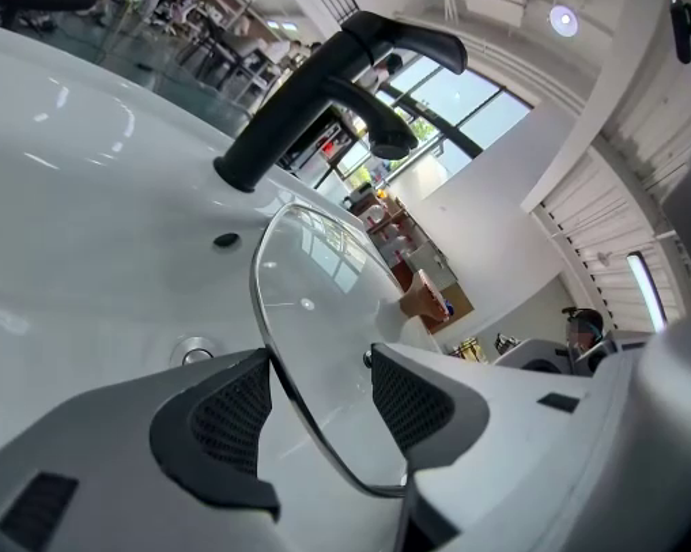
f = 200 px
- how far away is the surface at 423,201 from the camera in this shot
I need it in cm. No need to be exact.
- 337 cm.
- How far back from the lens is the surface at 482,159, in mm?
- The depth is 2902 mm.
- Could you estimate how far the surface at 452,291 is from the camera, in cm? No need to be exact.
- About 304 cm.
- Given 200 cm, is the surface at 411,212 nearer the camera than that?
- no
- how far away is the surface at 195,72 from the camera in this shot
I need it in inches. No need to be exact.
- Its depth is about 46 in.
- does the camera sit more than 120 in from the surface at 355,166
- yes
